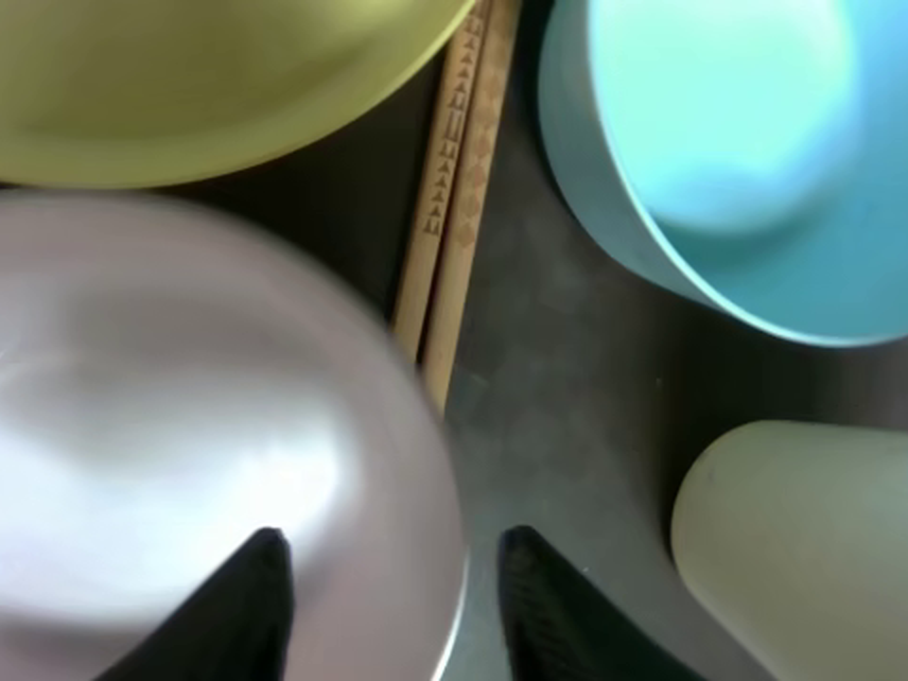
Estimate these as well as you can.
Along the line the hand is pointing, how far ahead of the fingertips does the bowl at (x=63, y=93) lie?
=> roughly 0.071 m
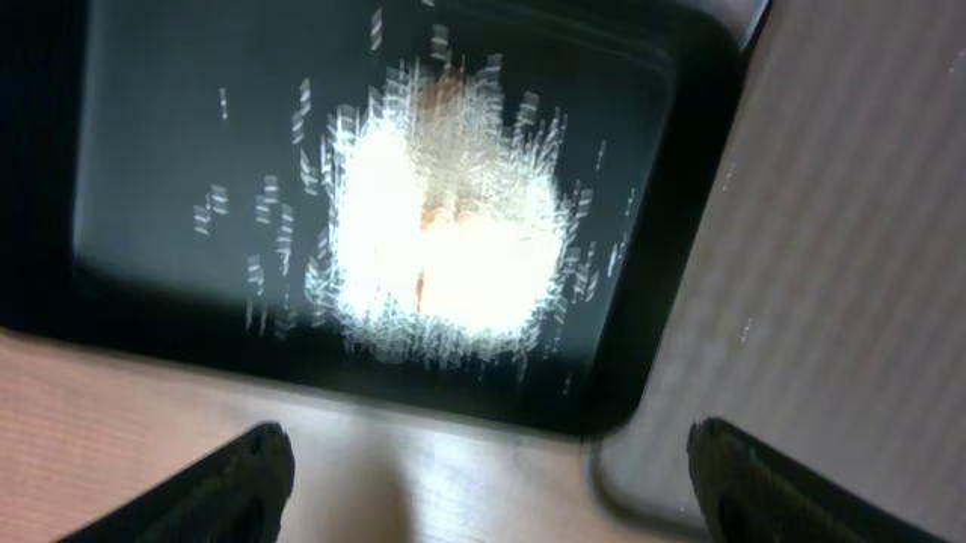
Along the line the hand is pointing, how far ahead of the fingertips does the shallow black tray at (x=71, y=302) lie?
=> roughly 0.114 m
